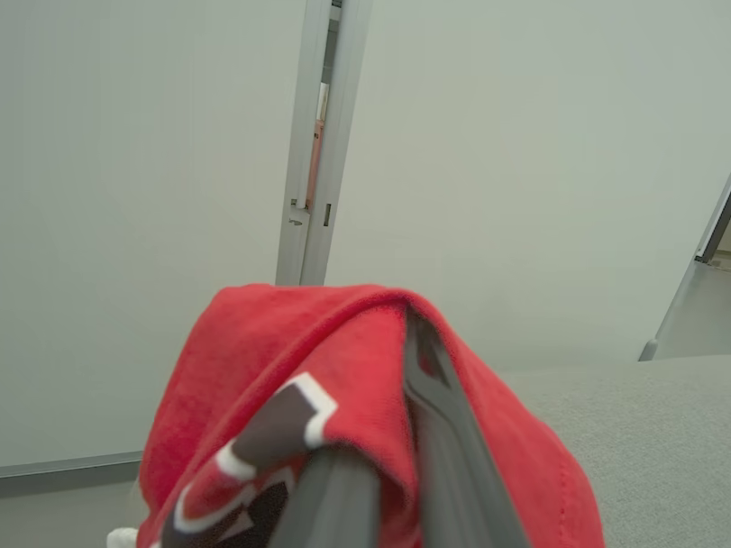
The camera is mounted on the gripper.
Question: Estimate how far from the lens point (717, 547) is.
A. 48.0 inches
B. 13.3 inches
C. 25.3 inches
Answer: B

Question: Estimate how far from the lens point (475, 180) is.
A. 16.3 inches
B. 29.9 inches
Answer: B

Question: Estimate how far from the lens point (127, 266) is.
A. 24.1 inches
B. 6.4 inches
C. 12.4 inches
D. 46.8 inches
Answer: A

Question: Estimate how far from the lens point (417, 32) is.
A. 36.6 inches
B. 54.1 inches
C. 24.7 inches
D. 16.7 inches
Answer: C

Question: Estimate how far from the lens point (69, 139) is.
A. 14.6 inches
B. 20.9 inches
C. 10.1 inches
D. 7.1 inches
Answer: B

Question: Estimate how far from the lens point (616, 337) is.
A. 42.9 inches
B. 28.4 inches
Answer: A

